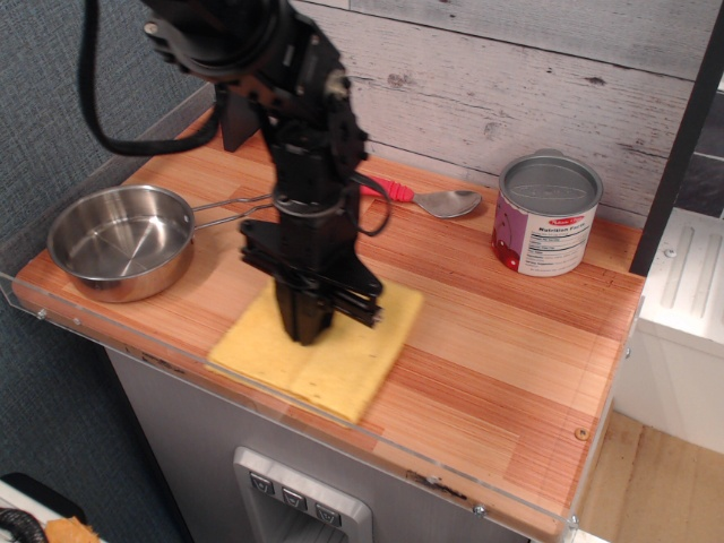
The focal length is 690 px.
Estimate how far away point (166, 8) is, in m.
0.228
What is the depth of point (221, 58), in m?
0.250
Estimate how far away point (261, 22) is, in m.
0.245
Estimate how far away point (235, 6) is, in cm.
22.8
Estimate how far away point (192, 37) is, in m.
0.252
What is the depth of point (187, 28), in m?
0.244
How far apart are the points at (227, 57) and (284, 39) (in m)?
0.022
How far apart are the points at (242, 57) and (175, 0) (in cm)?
3.2
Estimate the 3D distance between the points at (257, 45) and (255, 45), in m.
0.002
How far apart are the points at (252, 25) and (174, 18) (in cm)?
2.7
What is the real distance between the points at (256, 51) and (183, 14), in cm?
2.8
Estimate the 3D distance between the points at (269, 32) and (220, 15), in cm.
2.7
